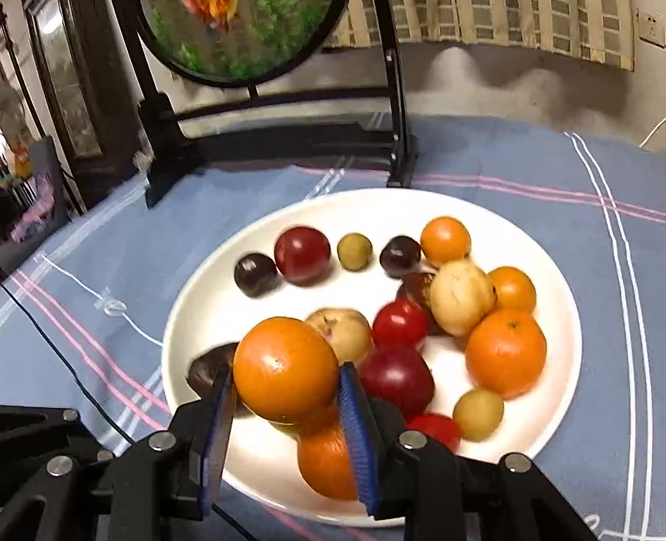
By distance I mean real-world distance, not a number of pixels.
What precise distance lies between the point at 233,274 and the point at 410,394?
0.17 meters

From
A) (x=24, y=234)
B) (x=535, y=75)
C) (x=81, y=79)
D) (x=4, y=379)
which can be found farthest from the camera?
(x=24, y=234)

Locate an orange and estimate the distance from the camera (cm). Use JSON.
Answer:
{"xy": [285, 369], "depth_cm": 10.1}

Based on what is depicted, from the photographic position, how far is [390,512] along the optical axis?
0.210 ft

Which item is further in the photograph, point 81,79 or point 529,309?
point 81,79

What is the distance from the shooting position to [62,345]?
0.831ft

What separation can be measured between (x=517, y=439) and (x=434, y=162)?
0.32 m

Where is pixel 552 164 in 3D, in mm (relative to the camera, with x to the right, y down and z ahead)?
(251, -120, 335)

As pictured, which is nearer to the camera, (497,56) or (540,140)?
(540,140)

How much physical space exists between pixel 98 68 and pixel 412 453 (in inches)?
63.87

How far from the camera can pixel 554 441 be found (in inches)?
5.66

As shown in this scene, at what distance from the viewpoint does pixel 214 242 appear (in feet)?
1.07

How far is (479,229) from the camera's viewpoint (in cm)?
25.2

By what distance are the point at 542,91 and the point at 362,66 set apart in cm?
50.6

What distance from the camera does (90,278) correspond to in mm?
329

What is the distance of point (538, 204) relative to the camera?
0.944ft

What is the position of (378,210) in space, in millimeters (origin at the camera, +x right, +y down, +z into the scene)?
(38, -50, 293)

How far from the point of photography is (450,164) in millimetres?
372
